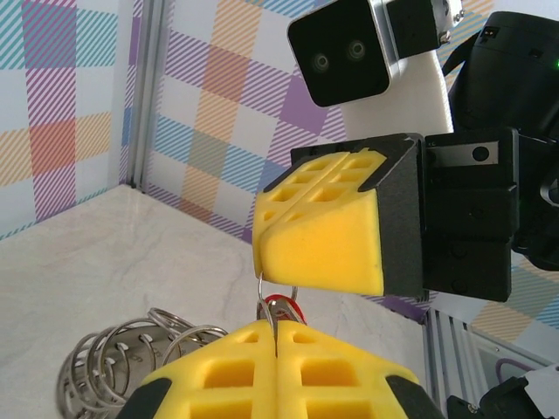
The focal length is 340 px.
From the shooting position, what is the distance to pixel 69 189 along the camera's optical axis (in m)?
0.660

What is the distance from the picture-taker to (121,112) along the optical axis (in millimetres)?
716

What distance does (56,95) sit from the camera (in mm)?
553

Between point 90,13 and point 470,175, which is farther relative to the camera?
point 90,13

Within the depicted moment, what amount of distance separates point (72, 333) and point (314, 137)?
1.679 feet

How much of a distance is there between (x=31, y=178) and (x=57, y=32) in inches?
9.30

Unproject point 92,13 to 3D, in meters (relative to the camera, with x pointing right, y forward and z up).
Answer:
(-0.298, 0.553, 0.322)

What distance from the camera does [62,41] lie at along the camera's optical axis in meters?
0.524

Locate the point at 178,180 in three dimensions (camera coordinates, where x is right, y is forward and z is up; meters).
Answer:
(-0.228, 0.816, 0.072)

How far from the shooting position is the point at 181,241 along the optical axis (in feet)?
2.202

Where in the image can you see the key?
[284, 305]

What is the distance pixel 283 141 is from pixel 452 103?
511mm

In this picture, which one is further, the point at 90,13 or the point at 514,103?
the point at 90,13

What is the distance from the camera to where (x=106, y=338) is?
41.5 centimetres

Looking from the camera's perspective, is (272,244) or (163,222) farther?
(163,222)

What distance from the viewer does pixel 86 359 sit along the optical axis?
1.285 ft

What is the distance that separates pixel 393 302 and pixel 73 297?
1.992 ft

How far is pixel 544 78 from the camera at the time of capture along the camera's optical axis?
0.559 ft
